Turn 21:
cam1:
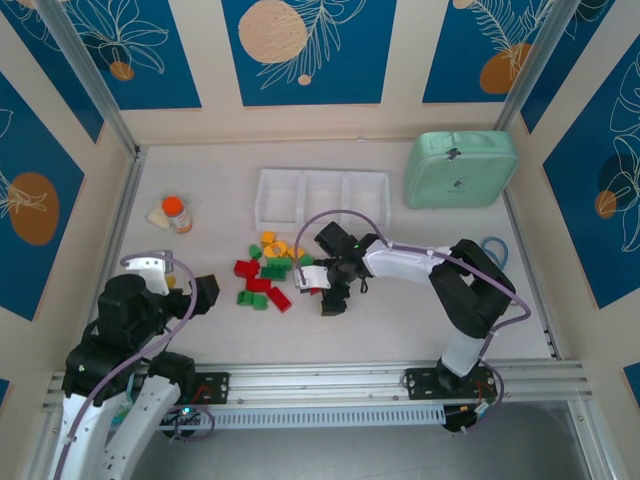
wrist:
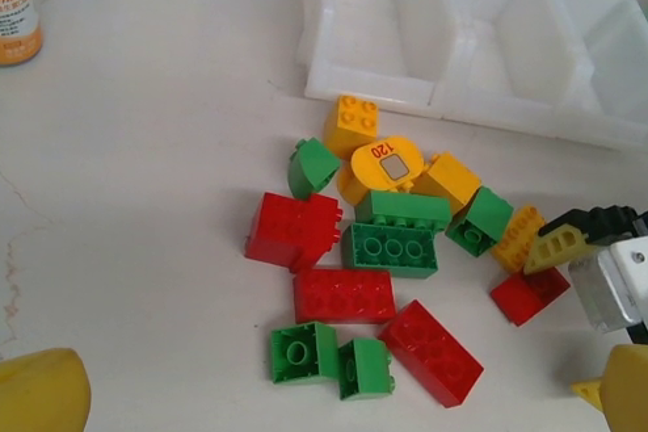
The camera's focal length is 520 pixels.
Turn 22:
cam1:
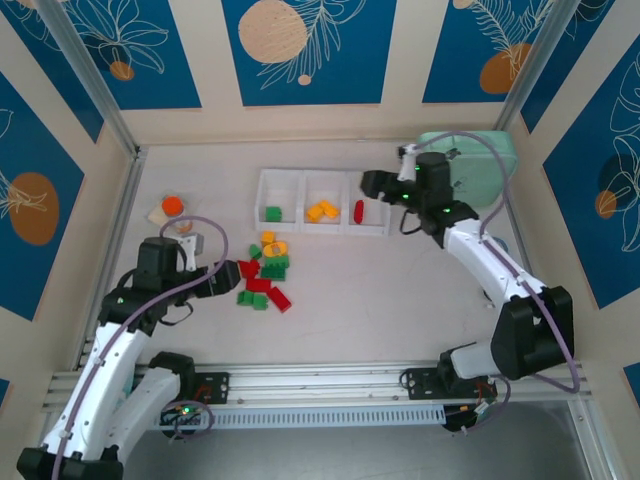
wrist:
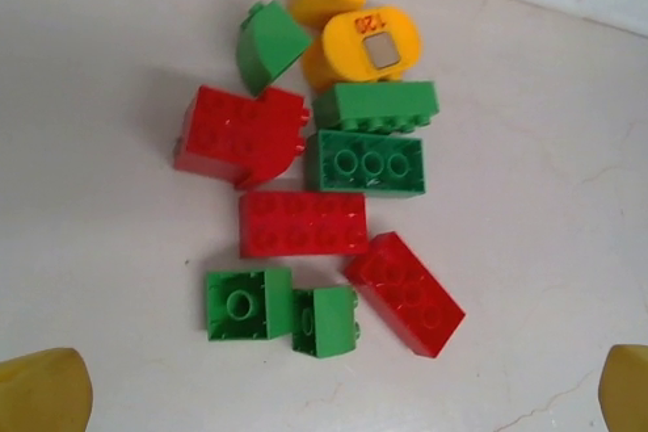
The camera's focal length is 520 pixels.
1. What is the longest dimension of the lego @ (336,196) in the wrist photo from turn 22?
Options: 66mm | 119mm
66mm
